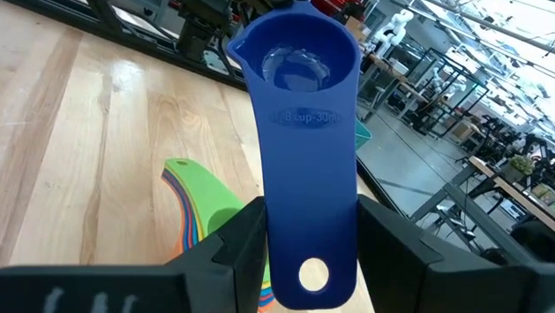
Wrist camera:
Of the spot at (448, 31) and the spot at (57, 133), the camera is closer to the spot at (57, 133).
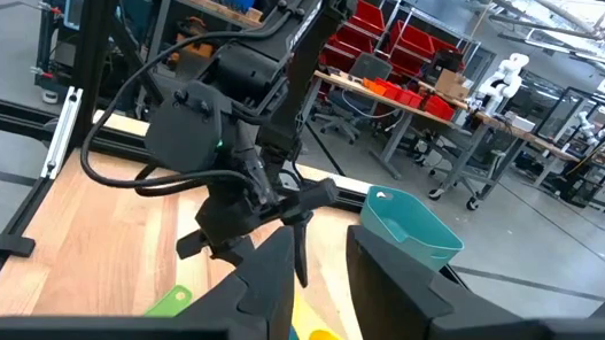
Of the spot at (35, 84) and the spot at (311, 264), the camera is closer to the spot at (311, 264).
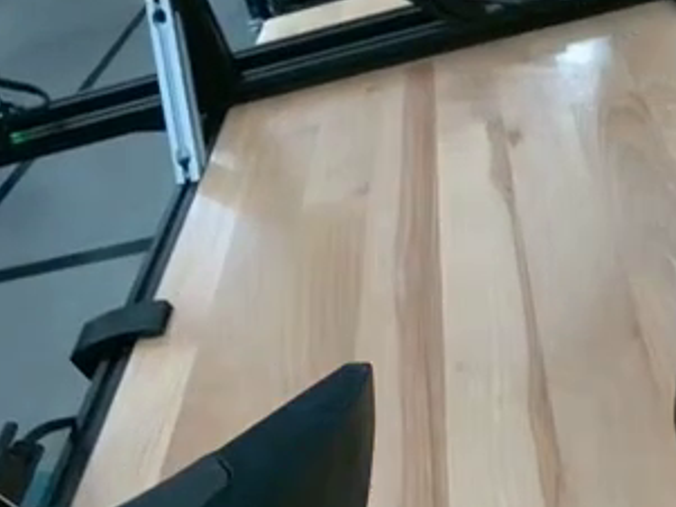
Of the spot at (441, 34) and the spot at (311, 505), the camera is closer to the spot at (311, 505).
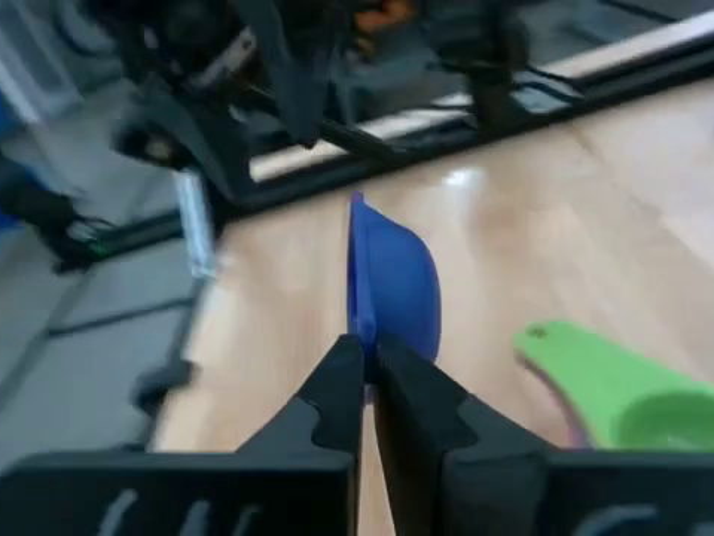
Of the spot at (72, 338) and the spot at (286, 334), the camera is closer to the spot at (286, 334).
